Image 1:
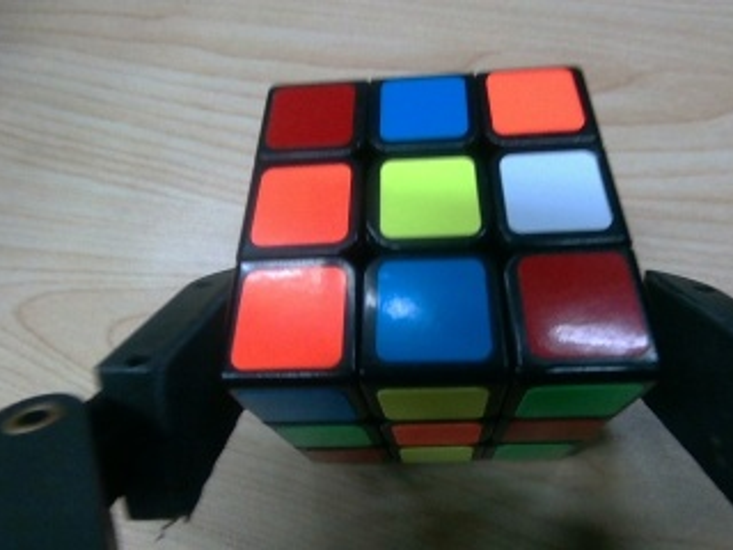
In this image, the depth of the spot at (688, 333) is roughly 73 mm.
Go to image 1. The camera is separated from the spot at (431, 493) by 105 mm.
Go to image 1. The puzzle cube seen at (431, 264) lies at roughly 61 mm from the camera.
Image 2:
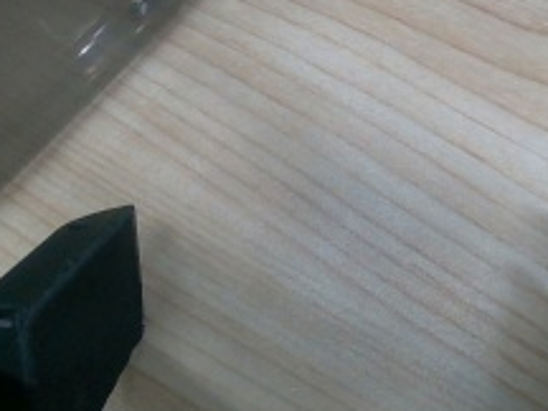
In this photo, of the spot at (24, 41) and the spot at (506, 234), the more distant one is the spot at (24, 41).
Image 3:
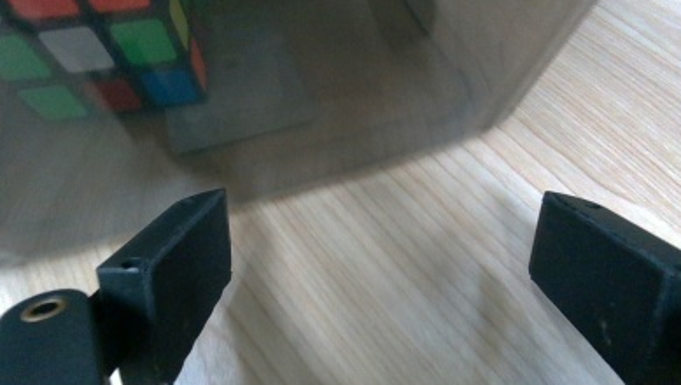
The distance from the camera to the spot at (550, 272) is 85 mm.
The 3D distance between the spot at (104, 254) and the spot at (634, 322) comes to 126 mm.
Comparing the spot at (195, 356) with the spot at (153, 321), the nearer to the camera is the spot at (153, 321).
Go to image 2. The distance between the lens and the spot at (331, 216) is 111 mm.
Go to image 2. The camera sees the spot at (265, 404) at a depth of 94 mm.
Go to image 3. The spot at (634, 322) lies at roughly 64 mm from the camera.
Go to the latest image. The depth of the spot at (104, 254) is 108 mm.
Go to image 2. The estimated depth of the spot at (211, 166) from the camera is 118 mm.
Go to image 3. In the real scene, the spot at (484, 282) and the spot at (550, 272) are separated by 27 mm, point to point.
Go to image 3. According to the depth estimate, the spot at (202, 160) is 89 mm from the camera.
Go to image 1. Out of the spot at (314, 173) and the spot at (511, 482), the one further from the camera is the spot at (511, 482).
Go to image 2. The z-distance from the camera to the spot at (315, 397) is 94 mm.
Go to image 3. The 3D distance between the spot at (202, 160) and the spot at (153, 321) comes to 40 mm.
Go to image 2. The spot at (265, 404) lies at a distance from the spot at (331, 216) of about 38 mm.
